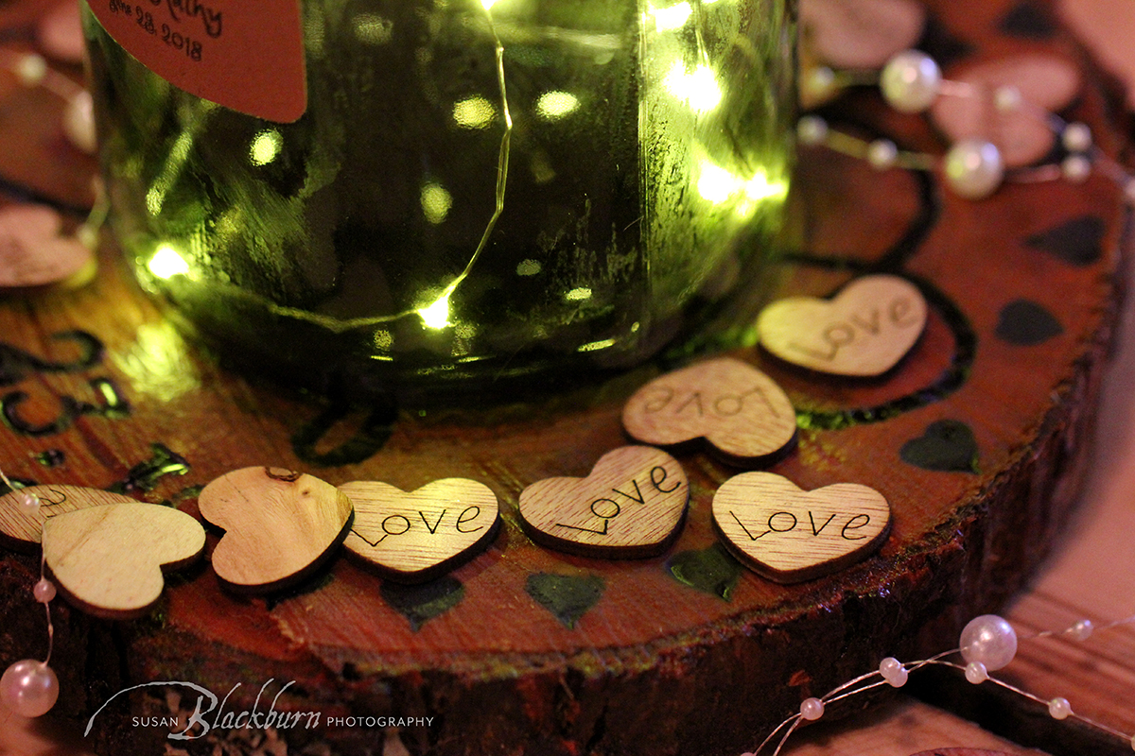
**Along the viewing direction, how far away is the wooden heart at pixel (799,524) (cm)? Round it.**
20

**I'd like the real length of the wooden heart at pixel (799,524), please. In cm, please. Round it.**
2

